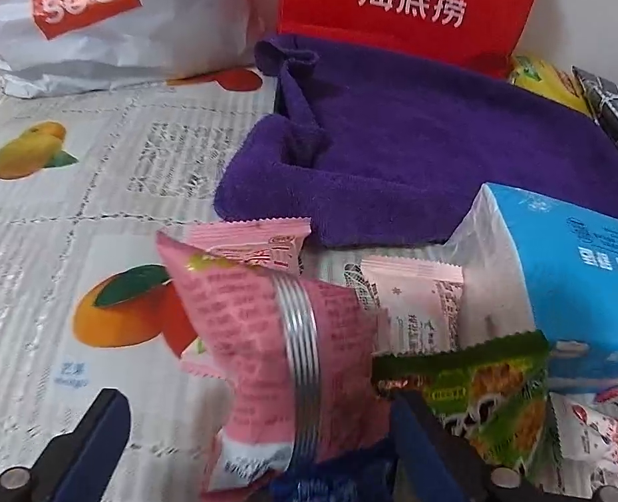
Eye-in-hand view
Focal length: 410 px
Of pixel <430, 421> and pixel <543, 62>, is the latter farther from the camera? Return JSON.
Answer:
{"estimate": true}
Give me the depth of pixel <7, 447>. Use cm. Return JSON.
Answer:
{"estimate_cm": 11.8}
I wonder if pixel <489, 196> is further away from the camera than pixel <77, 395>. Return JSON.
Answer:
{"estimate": true}
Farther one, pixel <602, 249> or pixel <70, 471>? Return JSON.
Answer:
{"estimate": "pixel <602, 249>"}
